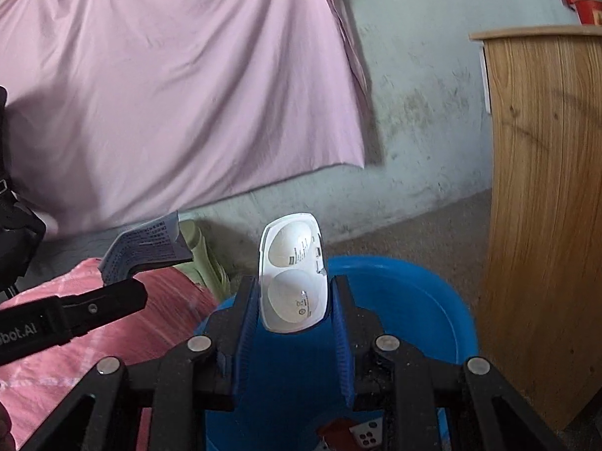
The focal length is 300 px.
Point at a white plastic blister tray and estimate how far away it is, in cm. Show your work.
Pixel: (291, 276)
Opposite edges: (258, 274), (327, 272)
Size in pixels = sqrt((327 - 258)^2 + (274 - 272)^2) = 69 px
Actual size ≈ 2.8 cm
Distance = focal length * actual size / size in pixels = 300 * 2.8 / 69 = 12.2 cm
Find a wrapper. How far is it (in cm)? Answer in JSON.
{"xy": [145, 246], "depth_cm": 16.7}
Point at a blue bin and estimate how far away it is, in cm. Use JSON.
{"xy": [455, 320], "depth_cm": 21.4}
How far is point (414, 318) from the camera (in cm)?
27.6
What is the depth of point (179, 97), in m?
0.919
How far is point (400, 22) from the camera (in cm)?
100.2
